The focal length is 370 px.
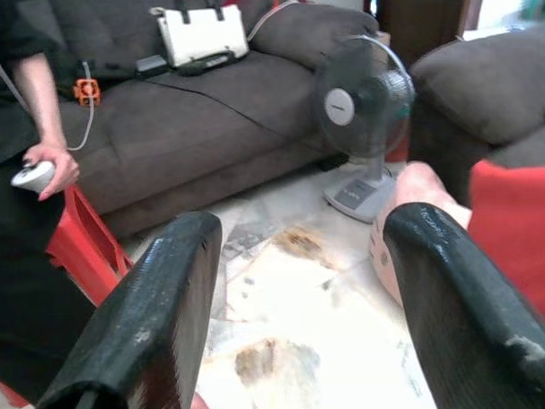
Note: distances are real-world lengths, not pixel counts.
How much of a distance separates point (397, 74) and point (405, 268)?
939mm

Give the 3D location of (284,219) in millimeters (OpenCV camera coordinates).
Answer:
(40, 50, 1243)

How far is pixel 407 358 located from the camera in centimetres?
82.5

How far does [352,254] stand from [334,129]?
14.69 inches

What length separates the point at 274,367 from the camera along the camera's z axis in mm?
843

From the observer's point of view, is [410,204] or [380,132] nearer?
[410,204]

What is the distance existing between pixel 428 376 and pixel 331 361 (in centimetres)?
83.3

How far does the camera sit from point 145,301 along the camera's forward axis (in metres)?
0.060

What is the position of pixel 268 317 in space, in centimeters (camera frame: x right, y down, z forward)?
(-0.9, 29.4, 94.7)

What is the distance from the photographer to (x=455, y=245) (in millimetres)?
73

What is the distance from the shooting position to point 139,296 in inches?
2.41

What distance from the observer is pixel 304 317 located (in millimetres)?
938

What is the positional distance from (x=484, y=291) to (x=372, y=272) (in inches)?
39.83

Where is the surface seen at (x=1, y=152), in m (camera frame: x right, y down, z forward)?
(-0.477, -0.091, 0.651)

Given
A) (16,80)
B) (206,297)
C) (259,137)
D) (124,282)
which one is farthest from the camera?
(259,137)

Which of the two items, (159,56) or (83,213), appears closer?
(83,213)

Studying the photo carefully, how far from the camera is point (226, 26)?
4.211ft

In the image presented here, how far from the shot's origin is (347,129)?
102.7 cm

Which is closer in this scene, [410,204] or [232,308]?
[410,204]

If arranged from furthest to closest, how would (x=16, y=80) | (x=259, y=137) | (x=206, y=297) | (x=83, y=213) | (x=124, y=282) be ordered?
(x=259, y=137) → (x=83, y=213) → (x=16, y=80) → (x=206, y=297) → (x=124, y=282)

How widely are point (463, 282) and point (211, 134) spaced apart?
1.046m

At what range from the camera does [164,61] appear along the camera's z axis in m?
1.185

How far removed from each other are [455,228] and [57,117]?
2.762 ft
